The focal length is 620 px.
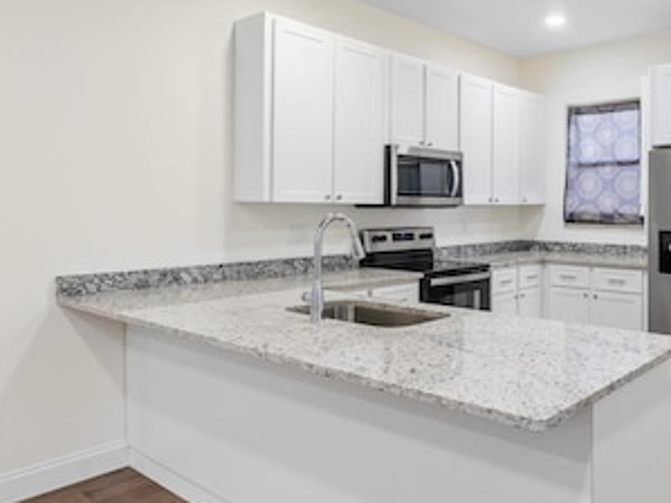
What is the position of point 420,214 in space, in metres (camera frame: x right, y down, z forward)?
(0.71, -0.30, 4.90)

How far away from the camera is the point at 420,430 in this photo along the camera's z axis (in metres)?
1.80

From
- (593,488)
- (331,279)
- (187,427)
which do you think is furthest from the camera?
(331,279)

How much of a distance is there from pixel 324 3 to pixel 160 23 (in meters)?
1.16

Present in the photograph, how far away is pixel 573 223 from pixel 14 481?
14.4 feet

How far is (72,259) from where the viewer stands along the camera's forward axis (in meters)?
3.29

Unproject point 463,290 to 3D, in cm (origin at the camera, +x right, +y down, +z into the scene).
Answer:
(92, 28, 424)

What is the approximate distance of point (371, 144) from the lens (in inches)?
160

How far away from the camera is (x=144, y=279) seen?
3.47 metres

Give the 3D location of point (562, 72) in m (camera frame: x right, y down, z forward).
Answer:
(2.11, -1.66, 5.38)

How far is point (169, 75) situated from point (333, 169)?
1011 millimetres

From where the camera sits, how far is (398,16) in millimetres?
4653

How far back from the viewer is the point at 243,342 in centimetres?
213

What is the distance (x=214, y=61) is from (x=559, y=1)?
92.4 inches

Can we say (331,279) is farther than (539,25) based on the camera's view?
No

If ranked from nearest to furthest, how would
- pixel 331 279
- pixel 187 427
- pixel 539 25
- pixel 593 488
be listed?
pixel 593 488 < pixel 187 427 < pixel 331 279 < pixel 539 25

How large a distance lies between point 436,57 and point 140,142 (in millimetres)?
2577

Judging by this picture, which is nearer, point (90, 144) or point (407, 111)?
point (90, 144)

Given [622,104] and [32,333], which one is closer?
[32,333]

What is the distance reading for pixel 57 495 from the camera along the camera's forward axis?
321 cm

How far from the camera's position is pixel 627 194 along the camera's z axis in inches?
193

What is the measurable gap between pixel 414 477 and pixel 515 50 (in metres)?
4.65

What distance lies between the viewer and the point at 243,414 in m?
2.57
